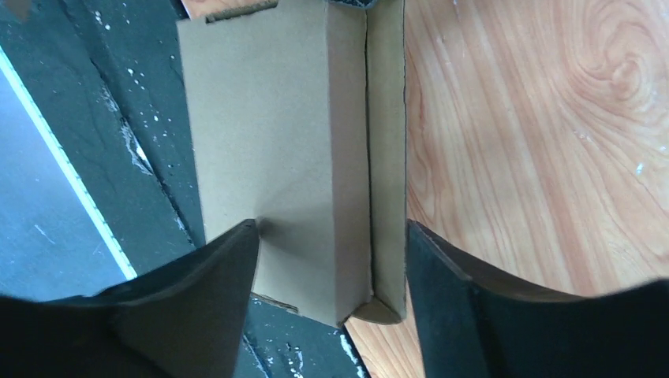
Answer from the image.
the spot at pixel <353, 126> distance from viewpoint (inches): 5.0
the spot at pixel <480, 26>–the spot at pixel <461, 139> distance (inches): 1.9
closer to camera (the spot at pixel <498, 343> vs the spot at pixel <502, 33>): spot at pixel <498, 343>
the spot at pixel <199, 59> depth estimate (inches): 5.8
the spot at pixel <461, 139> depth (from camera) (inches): 6.3
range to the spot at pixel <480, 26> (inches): 5.7
